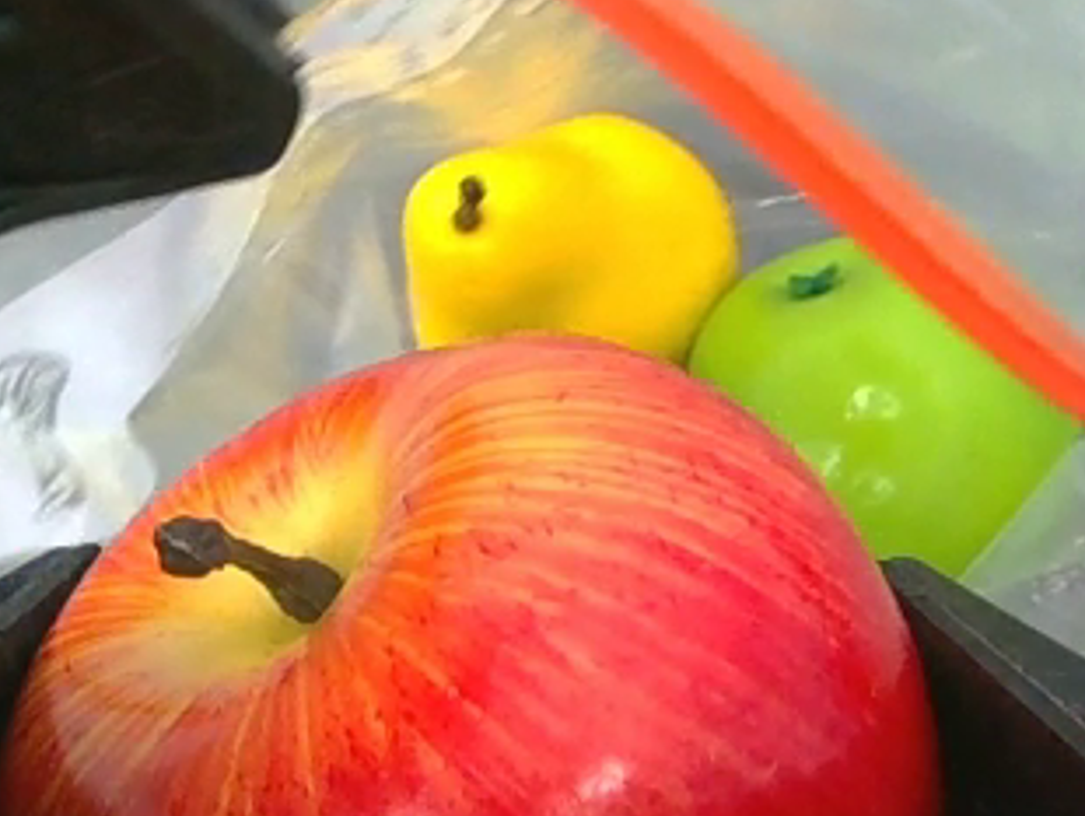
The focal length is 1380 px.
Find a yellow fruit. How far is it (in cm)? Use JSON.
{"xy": [568, 232], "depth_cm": 28.1}
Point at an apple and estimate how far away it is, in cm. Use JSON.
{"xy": [467, 793], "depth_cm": 8.8}
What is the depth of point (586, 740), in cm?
9.0
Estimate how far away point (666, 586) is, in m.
0.098
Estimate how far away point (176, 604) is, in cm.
11.4
